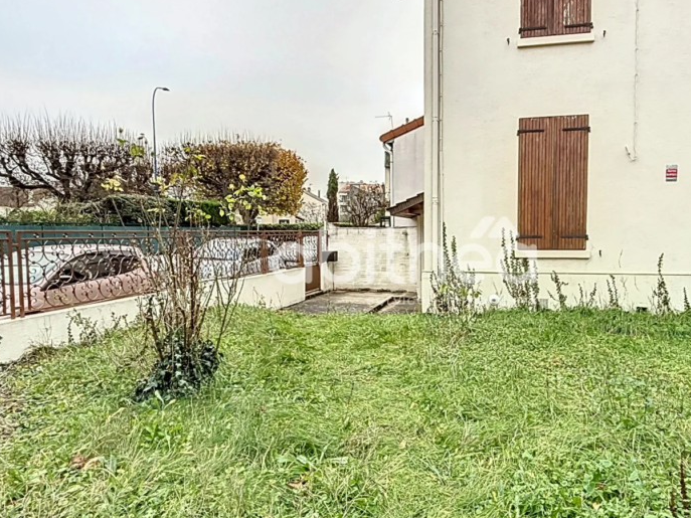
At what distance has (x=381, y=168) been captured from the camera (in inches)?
1253

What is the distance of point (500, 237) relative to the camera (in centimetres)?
705

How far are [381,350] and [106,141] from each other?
666 inches

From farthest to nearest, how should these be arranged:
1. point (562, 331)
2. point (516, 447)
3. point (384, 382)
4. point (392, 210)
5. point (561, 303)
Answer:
point (392, 210) > point (561, 303) > point (562, 331) > point (384, 382) > point (516, 447)

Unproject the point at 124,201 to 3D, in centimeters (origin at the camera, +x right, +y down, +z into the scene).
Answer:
(-629, -168, 1456)

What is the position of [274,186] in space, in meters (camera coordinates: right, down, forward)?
(-2.81, -3.03, 19.96)

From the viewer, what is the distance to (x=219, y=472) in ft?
8.96

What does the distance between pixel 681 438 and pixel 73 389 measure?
14.9ft

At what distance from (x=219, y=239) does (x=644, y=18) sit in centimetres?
670

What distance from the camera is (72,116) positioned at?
18.3 metres

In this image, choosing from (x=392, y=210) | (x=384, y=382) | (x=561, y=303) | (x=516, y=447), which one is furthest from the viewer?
(x=392, y=210)

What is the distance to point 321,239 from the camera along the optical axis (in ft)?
44.4

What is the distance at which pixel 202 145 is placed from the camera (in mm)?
19434

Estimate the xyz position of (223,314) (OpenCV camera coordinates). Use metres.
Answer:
(-1.30, 0.61, 5.37)

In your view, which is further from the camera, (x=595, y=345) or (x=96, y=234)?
(x=96, y=234)

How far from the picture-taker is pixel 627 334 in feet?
16.5

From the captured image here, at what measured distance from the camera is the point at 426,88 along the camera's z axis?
738 cm

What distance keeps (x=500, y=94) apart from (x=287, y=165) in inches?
663

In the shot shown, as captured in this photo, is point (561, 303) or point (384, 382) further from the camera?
point (561, 303)

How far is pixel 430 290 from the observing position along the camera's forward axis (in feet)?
24.9

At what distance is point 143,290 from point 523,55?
6.56m

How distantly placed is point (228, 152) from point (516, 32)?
1468cm

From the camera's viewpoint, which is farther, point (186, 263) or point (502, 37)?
point (502, 37)
